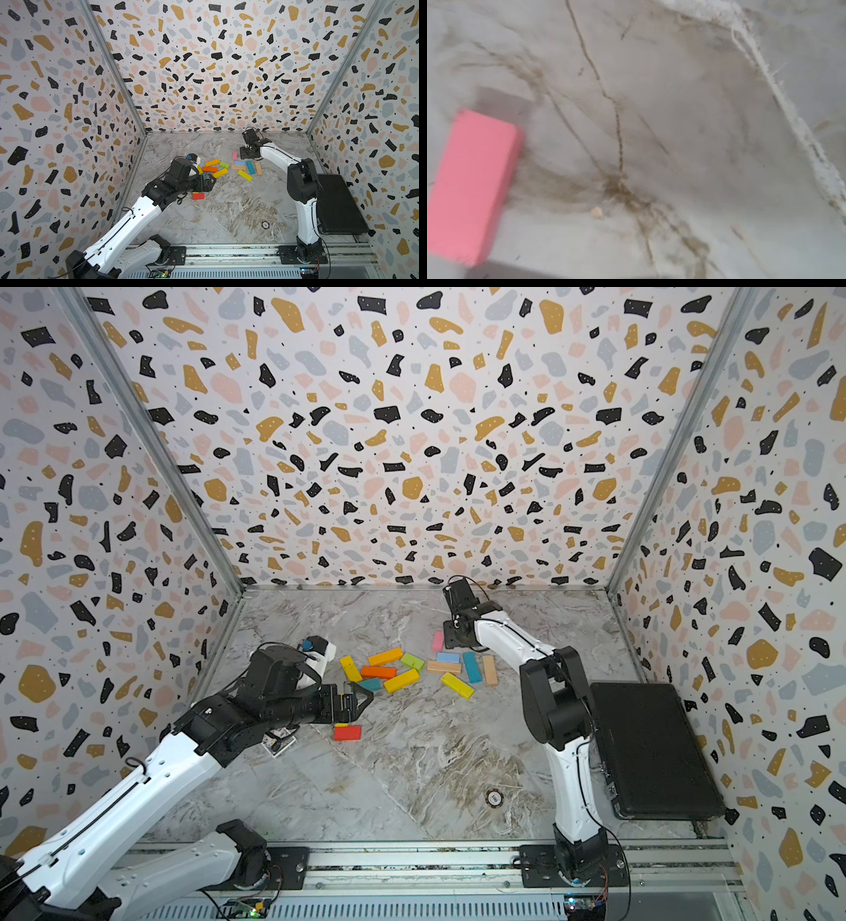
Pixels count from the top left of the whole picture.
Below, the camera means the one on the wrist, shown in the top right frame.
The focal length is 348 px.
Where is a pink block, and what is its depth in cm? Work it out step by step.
Position in the image: (470, 187)
Endpoints: (435, 177), (503, 199)
Apparent size = sqrt((503 - 435)^2 + (199 - 177)^2) = 71 px
Actual size ≈ 3.0 cm
Depth = focal length * actual size / apparent size = 348 * 3.0 / 71 = 14.7 cm
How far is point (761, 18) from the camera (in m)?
0.172
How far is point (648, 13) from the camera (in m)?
0.172
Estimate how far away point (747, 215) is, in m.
0.165
